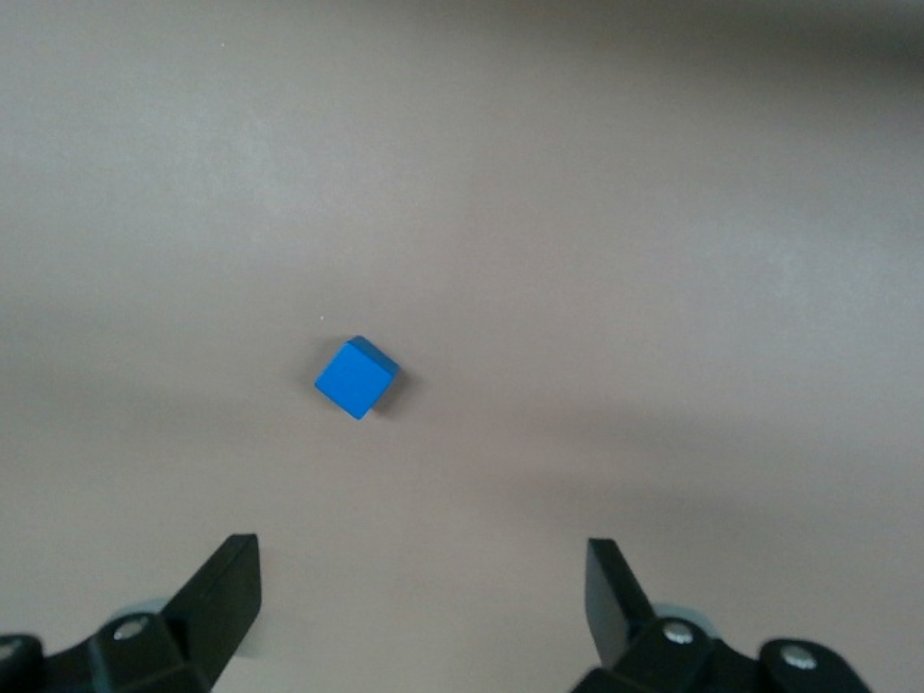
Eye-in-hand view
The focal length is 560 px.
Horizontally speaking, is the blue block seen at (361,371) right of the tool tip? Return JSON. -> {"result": false}
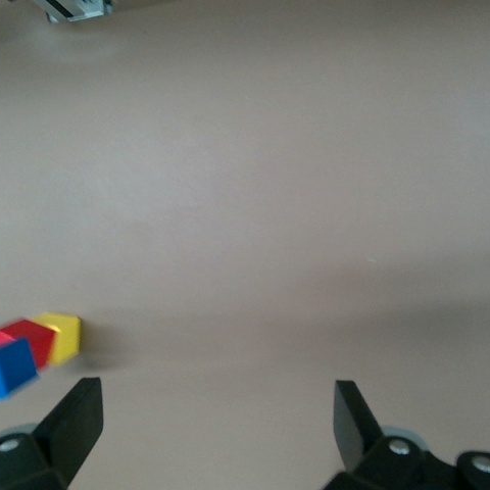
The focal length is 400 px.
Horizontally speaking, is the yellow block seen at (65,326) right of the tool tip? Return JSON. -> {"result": false}
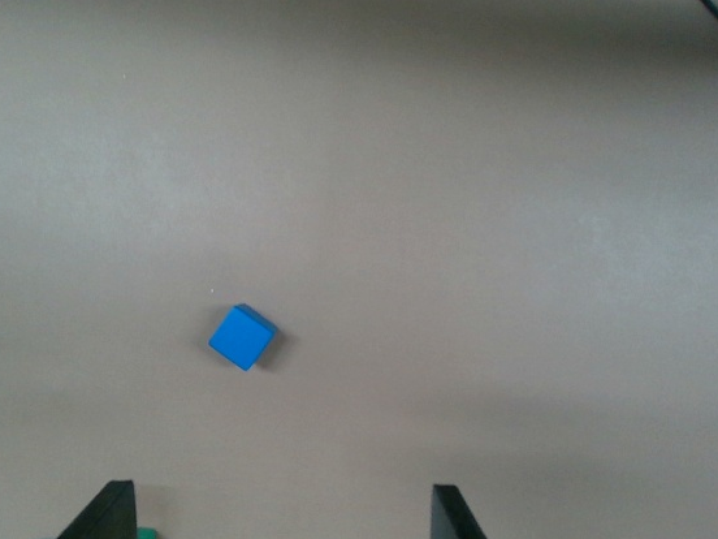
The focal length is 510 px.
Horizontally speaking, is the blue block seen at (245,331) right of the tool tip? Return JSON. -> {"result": false}
